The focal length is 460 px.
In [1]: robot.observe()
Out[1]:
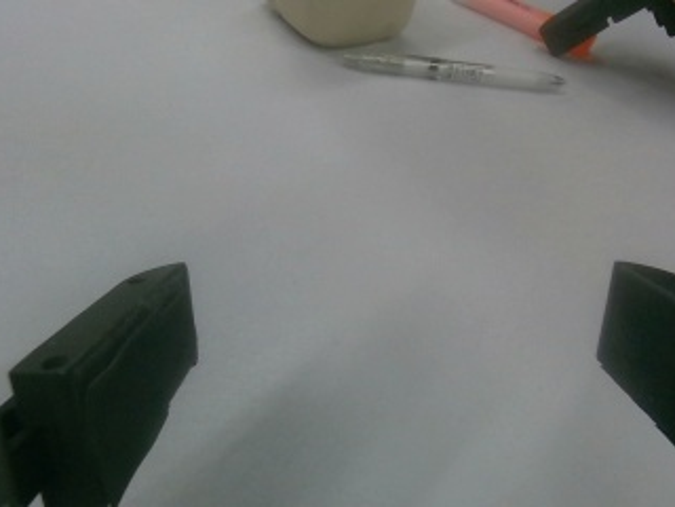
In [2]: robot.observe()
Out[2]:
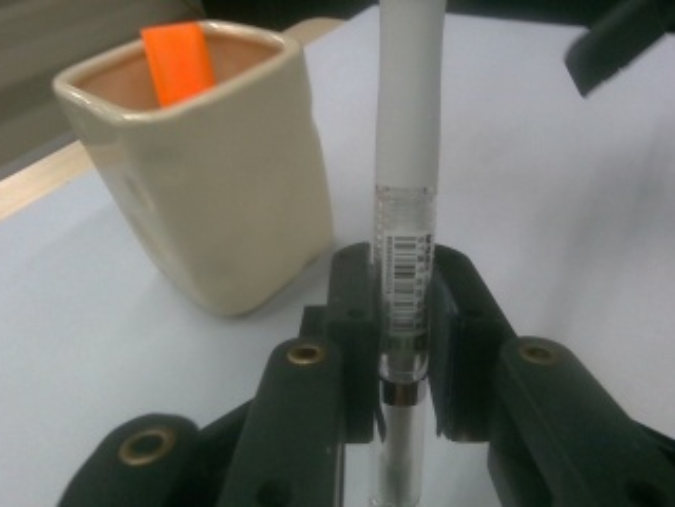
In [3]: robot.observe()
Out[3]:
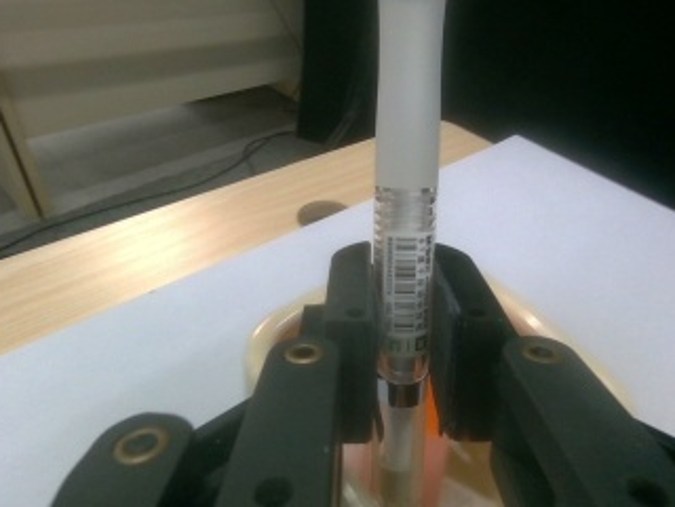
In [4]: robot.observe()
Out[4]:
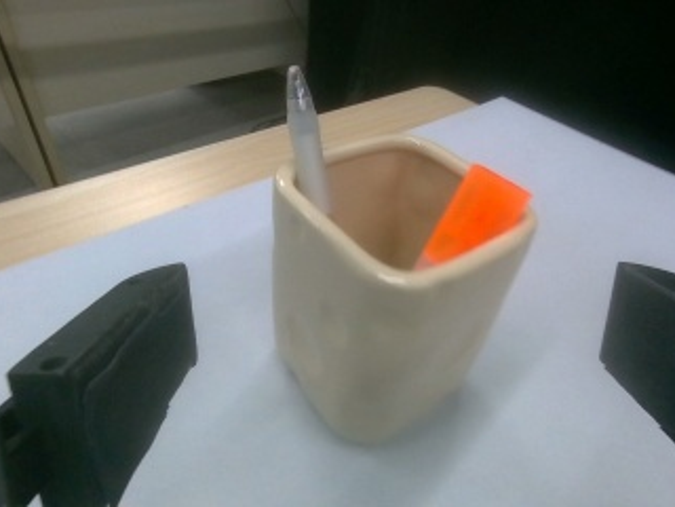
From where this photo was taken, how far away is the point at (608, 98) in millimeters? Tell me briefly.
I'd estimate 597 mm.
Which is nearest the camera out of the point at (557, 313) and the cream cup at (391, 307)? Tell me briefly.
Pretty sure it's the cream cup at (391, 307).
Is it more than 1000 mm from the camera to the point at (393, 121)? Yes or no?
No.
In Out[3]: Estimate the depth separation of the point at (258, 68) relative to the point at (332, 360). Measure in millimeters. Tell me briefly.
Around 1580 mm, I think.
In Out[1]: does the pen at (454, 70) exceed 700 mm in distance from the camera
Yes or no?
No.
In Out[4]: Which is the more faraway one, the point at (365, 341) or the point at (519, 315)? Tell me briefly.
Looks like the point at (519, 315).
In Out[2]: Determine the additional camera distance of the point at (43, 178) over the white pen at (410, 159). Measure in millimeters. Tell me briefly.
It's 308 mm deeper.
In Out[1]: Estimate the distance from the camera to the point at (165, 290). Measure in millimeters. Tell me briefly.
82 mm from the camera.
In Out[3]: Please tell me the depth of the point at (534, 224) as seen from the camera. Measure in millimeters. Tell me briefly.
Approximately 361 mm.
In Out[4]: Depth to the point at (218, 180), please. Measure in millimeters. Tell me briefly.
The depth is 395 mm.
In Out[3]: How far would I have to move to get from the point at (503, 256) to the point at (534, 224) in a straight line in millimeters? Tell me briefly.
I'd say 58 mm.
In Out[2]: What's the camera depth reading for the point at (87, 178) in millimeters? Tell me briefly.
I'd estimate 338 mm.
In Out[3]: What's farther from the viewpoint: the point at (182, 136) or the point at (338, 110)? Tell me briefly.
I'd go with the point at (182, 136).
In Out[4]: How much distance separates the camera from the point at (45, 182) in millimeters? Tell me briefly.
The depth is 1382 mm.
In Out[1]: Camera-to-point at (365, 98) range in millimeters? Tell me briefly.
253 mm from the camera.
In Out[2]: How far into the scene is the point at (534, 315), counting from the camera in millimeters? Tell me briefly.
I'd say 205 mm.
